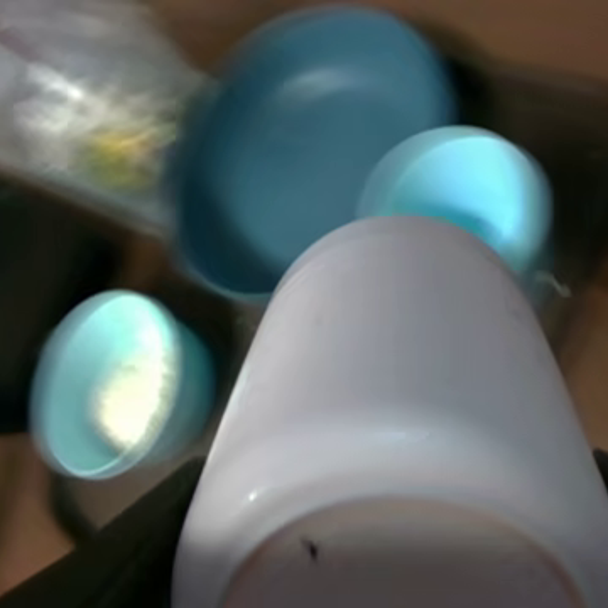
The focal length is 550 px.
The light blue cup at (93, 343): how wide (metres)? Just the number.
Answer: 0.128
